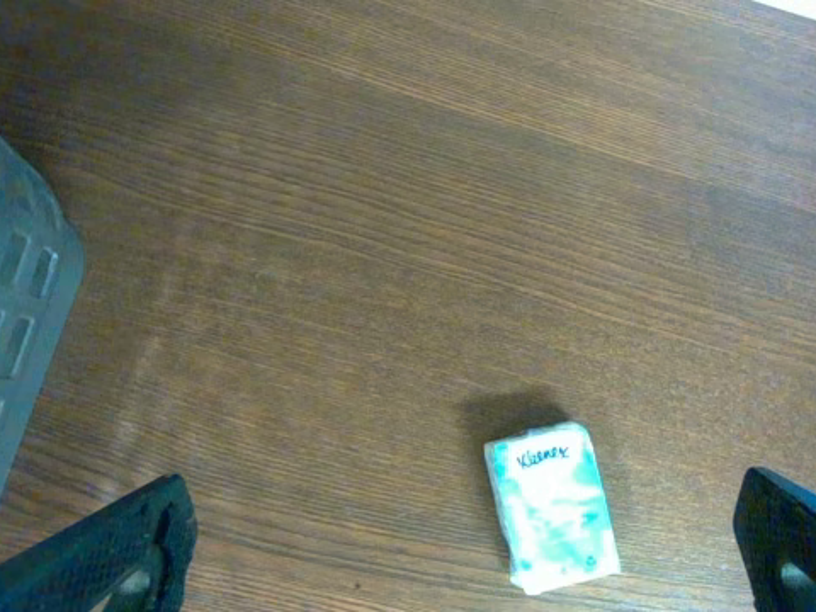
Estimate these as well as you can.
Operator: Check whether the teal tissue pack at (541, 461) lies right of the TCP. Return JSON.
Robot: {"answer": true}
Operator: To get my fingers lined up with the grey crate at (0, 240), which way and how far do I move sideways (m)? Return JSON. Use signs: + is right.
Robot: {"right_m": -0.182}
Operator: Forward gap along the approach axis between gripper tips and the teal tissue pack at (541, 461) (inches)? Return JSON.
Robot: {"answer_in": 5.7}
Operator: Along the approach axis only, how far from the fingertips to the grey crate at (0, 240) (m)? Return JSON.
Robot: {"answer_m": 0.131}
